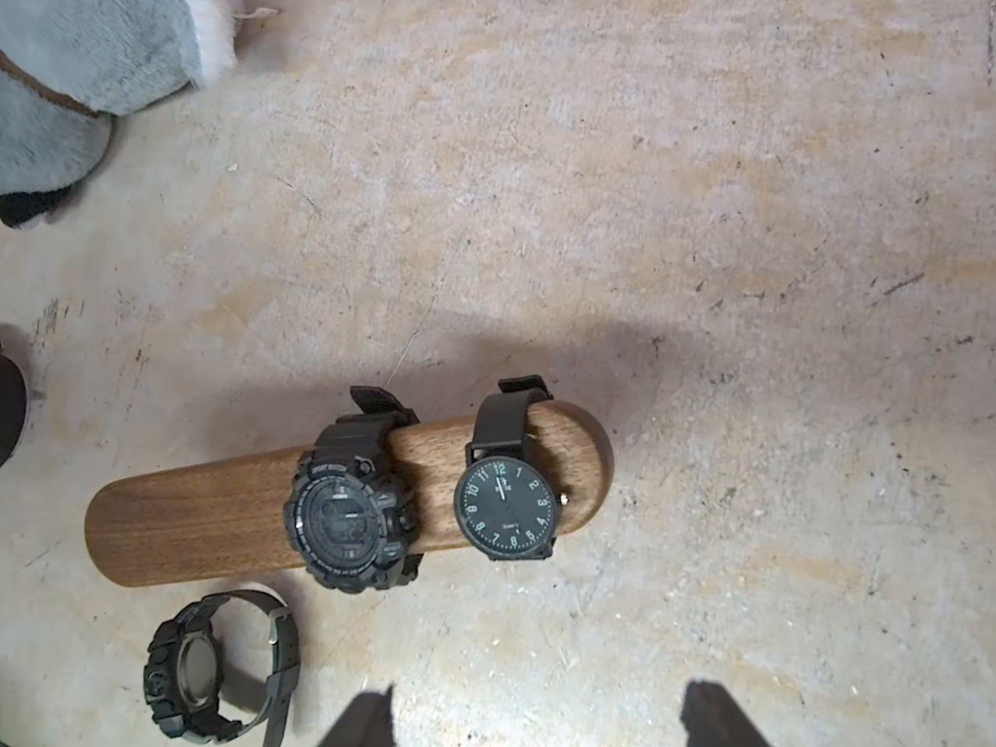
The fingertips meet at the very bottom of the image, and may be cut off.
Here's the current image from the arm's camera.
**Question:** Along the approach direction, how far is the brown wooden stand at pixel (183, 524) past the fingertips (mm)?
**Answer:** 152 millimeters

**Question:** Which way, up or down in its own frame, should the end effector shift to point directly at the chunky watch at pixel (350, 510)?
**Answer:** down

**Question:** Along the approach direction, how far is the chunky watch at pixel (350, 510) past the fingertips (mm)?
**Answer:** 123 millimeters

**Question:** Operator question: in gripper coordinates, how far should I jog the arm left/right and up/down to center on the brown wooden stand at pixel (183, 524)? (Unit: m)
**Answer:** left: 0.162 meters, down: 0.077 meters

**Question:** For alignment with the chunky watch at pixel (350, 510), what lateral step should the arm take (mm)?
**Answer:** left: 72 millimeters

